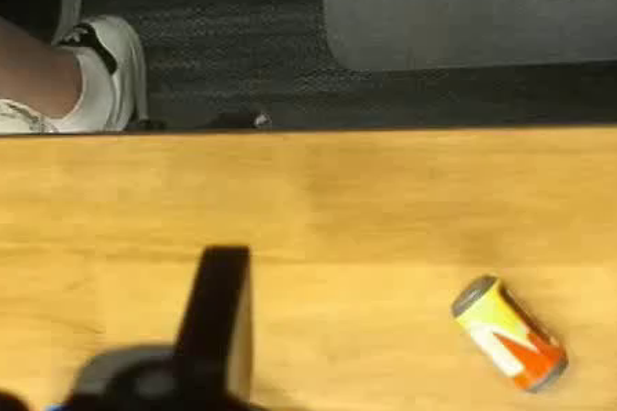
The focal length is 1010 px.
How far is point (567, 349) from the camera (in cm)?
49.0
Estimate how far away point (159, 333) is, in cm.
53.3
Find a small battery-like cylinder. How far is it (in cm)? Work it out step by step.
Location: (519, 345)
Edges: (466, 289), (551, 380)
Span in the image = sqrt((551 - 466)^2 + (380 - 289)^2) = 125 px
Physical span: about 5.7 cm
Depth = focal length * physical span / span in the image = 1010 * 5.7 / 125 = 46.1 cm
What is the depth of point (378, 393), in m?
0.51
